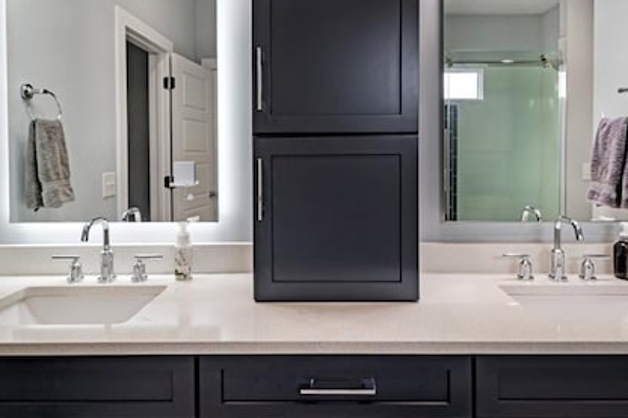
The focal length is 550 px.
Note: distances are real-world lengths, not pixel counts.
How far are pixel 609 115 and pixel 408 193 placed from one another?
859 mm

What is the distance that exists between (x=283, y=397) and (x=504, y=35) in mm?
1346

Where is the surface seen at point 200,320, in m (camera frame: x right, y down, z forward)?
(-0.29, 0.28, 1.44)

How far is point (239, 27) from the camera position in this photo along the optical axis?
1.90 m

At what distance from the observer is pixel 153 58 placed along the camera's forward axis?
1924 mm

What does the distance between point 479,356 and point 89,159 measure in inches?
56.6

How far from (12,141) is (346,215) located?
1233mm

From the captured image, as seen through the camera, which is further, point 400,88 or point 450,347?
point 400,88

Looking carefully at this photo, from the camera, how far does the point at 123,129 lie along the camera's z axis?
76.9 inches

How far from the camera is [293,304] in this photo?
1568mm

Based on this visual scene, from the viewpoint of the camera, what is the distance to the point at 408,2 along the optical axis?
58.6 inches

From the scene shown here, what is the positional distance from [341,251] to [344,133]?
332 mm

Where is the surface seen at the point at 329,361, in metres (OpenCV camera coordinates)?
(0.04, 0.35, 1.30)

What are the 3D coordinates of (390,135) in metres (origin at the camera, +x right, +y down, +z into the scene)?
(0.22, -0.21, 1.53)

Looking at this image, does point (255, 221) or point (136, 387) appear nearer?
point (136, 387)

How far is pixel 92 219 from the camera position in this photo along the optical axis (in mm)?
1967

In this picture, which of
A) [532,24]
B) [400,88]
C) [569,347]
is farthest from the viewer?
[532,24]

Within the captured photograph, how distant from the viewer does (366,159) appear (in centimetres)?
154

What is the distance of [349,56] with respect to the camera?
151cm

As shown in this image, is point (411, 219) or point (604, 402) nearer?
point (604, 402)

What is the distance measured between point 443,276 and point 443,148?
0.44m

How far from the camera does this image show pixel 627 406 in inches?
49.6

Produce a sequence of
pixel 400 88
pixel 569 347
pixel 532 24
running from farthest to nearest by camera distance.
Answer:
1. pixel 532 24
2. pixel 400 88
3. pixel 569 347
